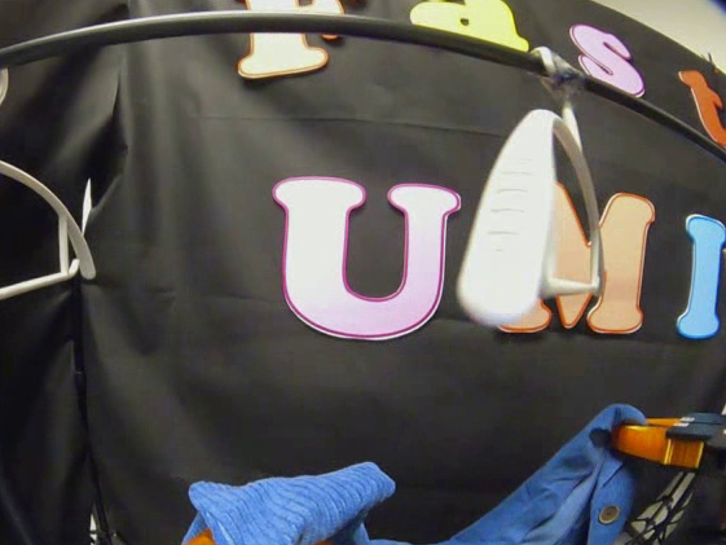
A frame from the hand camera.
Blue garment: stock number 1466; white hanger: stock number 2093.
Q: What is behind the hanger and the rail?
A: There is a black sheet-like backdrop with colourful cut-out letters on it.
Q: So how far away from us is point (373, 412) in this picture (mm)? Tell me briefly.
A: 666mm or so.
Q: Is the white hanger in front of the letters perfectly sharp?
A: No, it's slightly blurred
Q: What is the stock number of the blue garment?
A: The blue garment's stock number is 1466.
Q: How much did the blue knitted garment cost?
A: I can't tell what the garment cost from the photo.
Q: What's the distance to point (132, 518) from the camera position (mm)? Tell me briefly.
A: I'd say 624mm.
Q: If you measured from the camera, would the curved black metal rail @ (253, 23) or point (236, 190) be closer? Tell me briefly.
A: Should be the curved black metal rail @ (253, 23).
